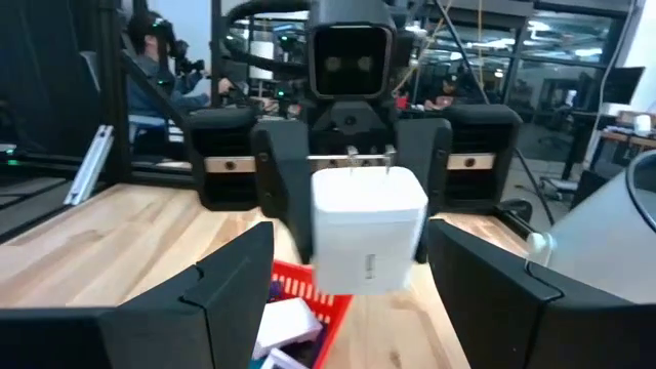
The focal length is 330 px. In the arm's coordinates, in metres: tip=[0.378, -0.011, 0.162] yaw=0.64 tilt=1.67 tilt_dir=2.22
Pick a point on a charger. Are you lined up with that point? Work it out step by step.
Charger: pixel (366, 231)
Where the gripper would land if it went straight down: (358, 238)
Gap right in the image: about 0.003 m
Gap up in the image: about 0.004 m
Image right, in the arm's axes = (cos(yaw), sin(yaw)) = (cos(0.64), sin(0.64)) = (0.802, 0.597)
Image up, in the arm's axes = (-sin(yaw), cos(yaw)) = (-0.597, 0.802)
Move = gap right * image right + gap up * image up = 0.003 * (0.802, 0.597) + 0.004 * (-0.597, 0.802) = (0.000, 0.005) m
New position = tip + move = (0.378, -0.011) + (0.000, 0.005) = (0.378, -0.006) m
Length of the move = sqrt(0.000^2 + 0.005^2) = 0.005 m
Lined up (within 0.02 m)? 0.005 < 0.02, so yes
